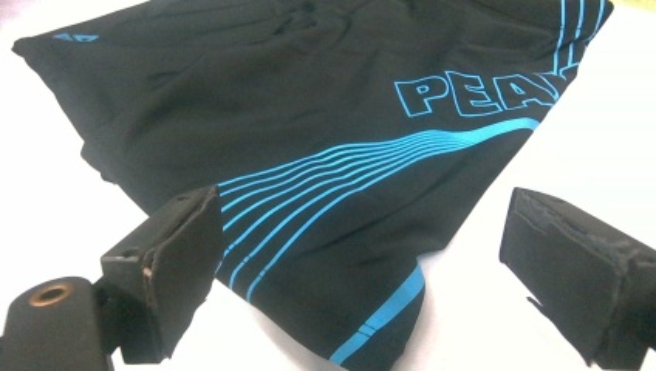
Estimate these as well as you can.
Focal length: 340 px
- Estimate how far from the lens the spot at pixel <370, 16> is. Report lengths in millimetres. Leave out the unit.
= 291
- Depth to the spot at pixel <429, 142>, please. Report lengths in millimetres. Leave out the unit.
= 194
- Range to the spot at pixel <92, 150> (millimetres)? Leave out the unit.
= 200
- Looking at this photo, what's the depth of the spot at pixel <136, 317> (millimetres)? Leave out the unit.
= 62
